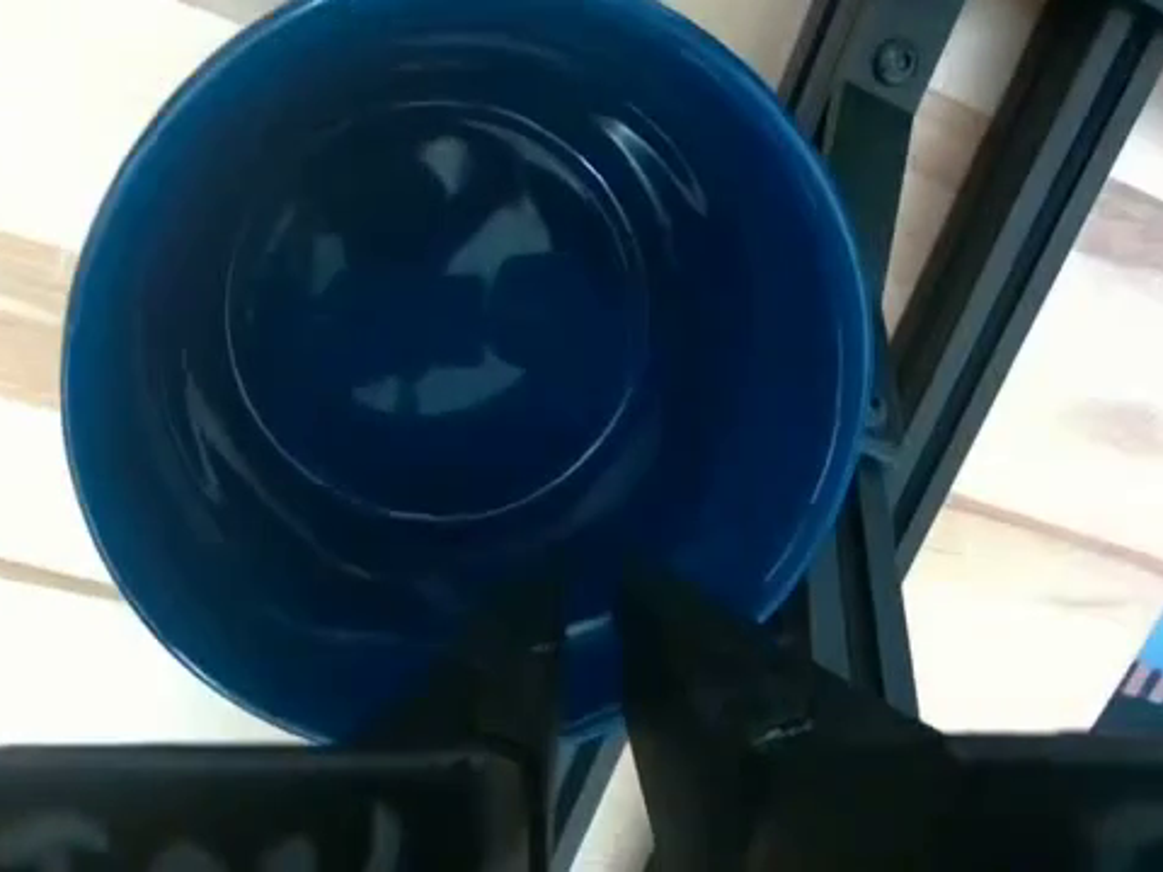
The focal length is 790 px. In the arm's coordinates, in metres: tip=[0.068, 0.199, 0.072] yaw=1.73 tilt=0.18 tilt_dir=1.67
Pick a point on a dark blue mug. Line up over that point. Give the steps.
Dark blue mug: at (466, 335)
Where the gripper would land: (509, 427)
Offset right in the image ~ -0.008 m
Offset up in the image ~ 0.019 m
Image right, in the arm's axes = (cos(yaw), sin(yaw)) = (cos(1.73), sin(1.73)) = (-0.159, 0.987)
Image up, in the arm's axes = (-sin(yaw), cos(yaw)) = (-0.987, -0.159)
Move = offset right * image right + offset up * image up = -0.008 * (-0.159, 0.987) + 0.019 * (-0.987, -0.159) = (-0.017, -0.011) m
New position = tip + move = (0.068, 0.199) + (-0.017, -0.011) = (0.051, 0.188) m
Distance to move = sqrt((-0.017)**2 + (-0.011)**2) = 0.02025 m
Lined up already (within 0.02 m)? 0.02025 >= 0.02, so no
